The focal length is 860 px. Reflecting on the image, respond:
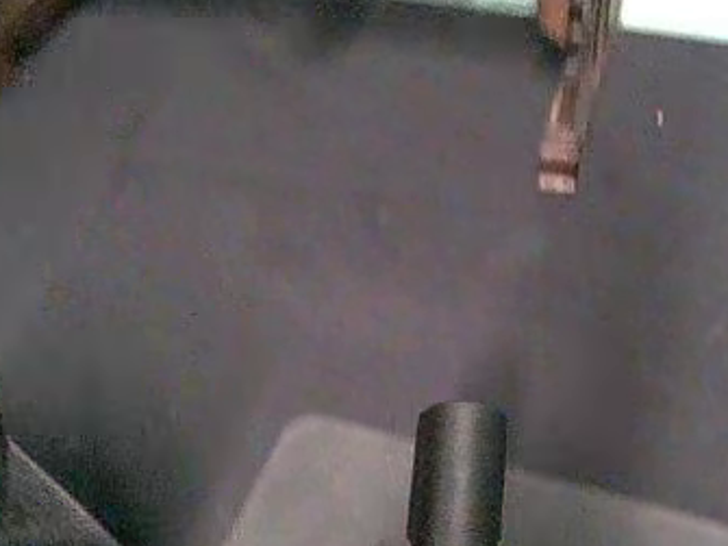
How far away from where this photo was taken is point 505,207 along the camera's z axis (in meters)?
0.306

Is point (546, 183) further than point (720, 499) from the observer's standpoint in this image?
Yes

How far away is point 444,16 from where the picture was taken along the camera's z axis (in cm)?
38.1

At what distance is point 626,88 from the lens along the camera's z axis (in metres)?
0.337

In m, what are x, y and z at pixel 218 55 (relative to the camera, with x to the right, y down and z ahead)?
(-0.064, -0.096, 0.383)

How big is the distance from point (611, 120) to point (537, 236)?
2.59 inches

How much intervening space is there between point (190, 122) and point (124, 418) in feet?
0.452

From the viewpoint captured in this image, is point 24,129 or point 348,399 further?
point 24,129

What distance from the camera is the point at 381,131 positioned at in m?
0.340

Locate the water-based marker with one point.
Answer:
[457,514]

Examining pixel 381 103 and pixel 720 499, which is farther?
pixel 381 103

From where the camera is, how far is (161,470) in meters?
0.257

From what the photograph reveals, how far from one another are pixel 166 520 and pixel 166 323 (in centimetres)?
7.3

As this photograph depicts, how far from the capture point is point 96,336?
294 millimetres

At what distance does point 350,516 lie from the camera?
238 millimetres

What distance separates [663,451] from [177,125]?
231 millimetres

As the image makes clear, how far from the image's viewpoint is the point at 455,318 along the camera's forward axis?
27.8 centimetres

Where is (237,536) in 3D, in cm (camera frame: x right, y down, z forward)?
(-3.5, 7.3, 23.9)
